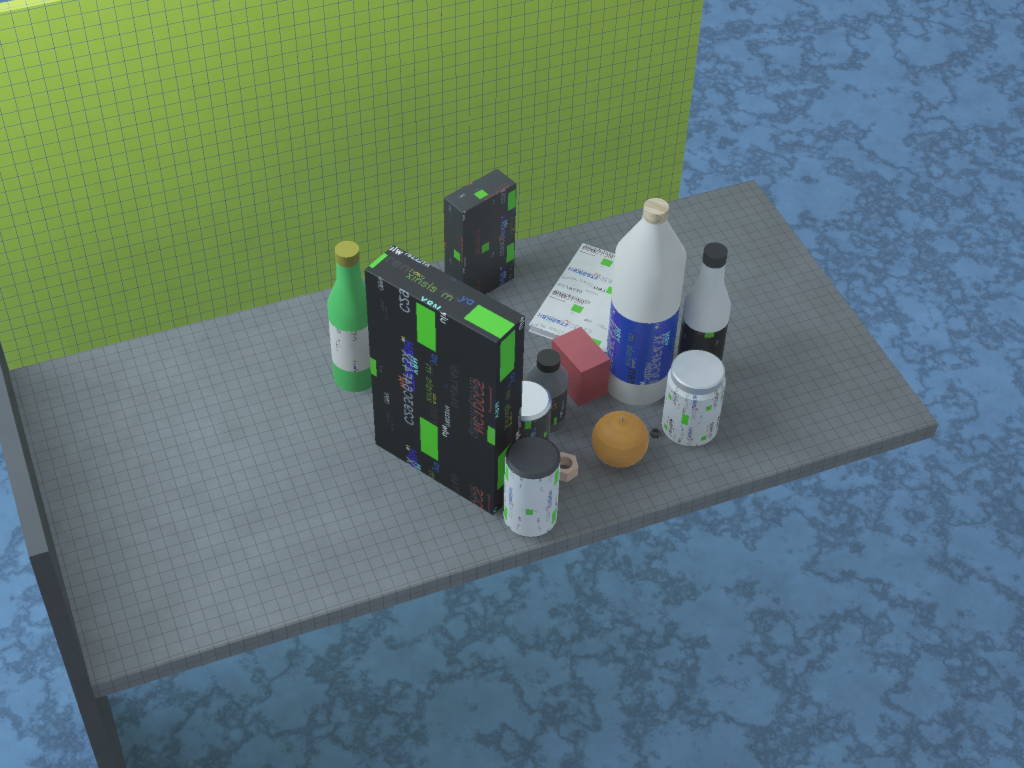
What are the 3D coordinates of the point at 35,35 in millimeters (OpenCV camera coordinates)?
(-617, -451, 2128)

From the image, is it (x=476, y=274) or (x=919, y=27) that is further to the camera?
(x=919, y=27)

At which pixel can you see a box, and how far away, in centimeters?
(481, 232), 221.5 centimeters

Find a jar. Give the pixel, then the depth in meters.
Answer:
[693,398], 2.057 meters

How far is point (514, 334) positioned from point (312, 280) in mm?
850

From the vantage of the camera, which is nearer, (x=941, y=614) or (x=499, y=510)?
(x=499, y=510)

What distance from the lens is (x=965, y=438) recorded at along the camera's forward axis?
10.683 ft

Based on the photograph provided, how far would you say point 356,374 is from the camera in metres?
2.157

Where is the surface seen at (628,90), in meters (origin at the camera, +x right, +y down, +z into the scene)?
(0.184, -0.463, 2.592)

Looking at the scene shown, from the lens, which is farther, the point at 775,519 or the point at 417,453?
the point at 775,519

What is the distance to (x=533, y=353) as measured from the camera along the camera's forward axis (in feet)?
7.337

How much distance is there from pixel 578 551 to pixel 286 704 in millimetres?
609

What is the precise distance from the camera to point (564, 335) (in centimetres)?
216.7

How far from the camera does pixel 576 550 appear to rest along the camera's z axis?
3052 mm

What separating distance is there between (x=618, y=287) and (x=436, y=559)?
1.330ft

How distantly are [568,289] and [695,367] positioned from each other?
0.301 meters

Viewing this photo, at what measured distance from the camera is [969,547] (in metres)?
3.075

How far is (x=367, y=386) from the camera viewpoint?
2.182 metres

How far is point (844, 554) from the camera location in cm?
305.8
